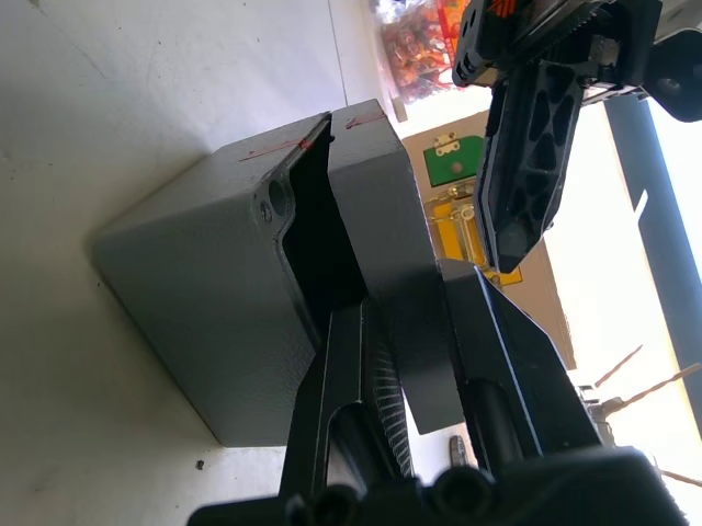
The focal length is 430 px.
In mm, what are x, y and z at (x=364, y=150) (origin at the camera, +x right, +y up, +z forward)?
(3, 22, 87)

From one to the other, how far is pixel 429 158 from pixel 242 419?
1.261ft

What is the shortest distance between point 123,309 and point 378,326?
0.183 feet

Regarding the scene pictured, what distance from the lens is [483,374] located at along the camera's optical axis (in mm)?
61

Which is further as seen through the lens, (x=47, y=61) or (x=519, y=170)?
(x=519, y=170)

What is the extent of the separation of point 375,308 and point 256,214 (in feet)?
0.101

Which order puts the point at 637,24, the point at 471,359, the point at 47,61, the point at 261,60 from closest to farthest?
the point at 471,359, the point at 47,61, the point at 637,24, the point at 261,60

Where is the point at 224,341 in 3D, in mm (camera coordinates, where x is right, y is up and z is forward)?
(-28, -18, 93)

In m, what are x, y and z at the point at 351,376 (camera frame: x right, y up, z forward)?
(0.000, -0.019, 0.069)

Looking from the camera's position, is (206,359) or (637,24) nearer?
(206,359)

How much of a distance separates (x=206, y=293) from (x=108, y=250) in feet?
0.070

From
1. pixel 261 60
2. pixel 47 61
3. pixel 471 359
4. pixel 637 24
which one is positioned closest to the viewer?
pixel 471 359

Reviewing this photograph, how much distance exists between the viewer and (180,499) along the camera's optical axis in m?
0.097

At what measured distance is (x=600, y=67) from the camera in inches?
5.52

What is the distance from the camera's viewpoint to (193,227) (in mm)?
83

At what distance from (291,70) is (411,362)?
0.194 m

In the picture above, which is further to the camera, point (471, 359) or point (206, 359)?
point (206, 359)

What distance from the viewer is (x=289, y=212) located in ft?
0.286

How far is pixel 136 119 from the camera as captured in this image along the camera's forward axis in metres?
0.109

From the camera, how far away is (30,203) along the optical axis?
0.078 meters

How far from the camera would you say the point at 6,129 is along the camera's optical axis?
76mm

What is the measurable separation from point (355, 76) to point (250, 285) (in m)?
0.363

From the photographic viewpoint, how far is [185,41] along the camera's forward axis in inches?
5.38
